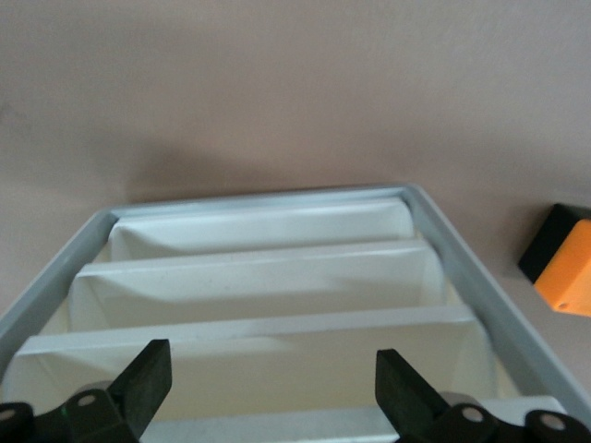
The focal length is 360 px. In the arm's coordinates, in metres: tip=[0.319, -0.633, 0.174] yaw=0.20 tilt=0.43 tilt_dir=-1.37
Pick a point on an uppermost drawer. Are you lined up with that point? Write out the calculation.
Uppermost drawer: pixel (278, 426)
Going straight down, the gripper lands at: (285, 200)
Error right in the image ≈ 0.001 m
Error up in the image ≈ -0.008 m
Image right, in the arm's axes = (cos(yaw), sin(yaw)) = (cos(0.20), sin(0.20)) = (0.980, 0.199)
Image up, in the arm's axes = (-sin(yaw), cos(yaw)) = (-0.199, 0.980)
Move = error right × image right + error up × image up = 0.001 × (0.980, 0.199) + (-0.008) × (-0.199, 0.980) = (0.003, -0.008) m
New position = tip + move = (0.319, -0.633) + (0.003, -0.008) = (0.322, -0.641) m
Length of the move = √(0.003² + (-0.008)²) = 0.009 m
Lined up (within 0.02 m)? 0.009 < 0.02, so yes
